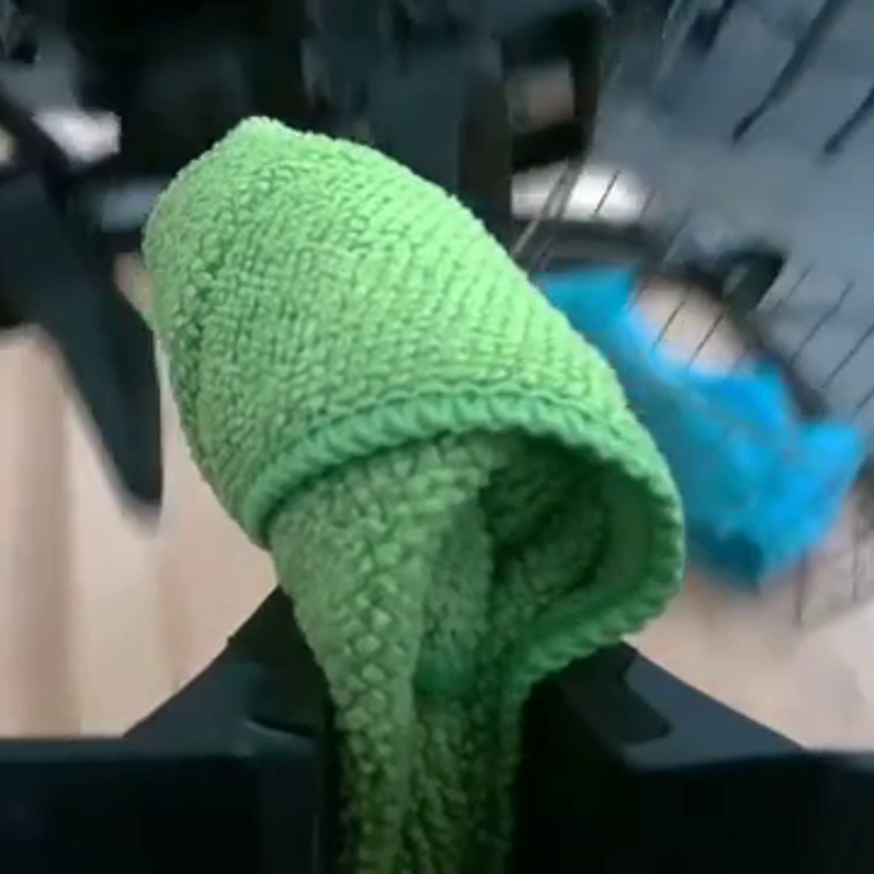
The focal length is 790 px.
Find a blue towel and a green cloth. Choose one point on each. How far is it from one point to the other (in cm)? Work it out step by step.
Blue towel: pixel (763, 464), depth ≈ 44.4 cm
Green cloth: pixel (428, 460), depth ≈ 7.1 cm
Difference across the image ≈ 23.4 cm
Depth difference = 44.4 - 7.1 = 37.3 cm
Distance = √(difference across the image² + depth difference²) = √(23.4² + 37.3²) = 44.0 cm
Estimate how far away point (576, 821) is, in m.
0.066
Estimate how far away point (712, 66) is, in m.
3.727
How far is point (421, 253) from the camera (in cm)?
8.4
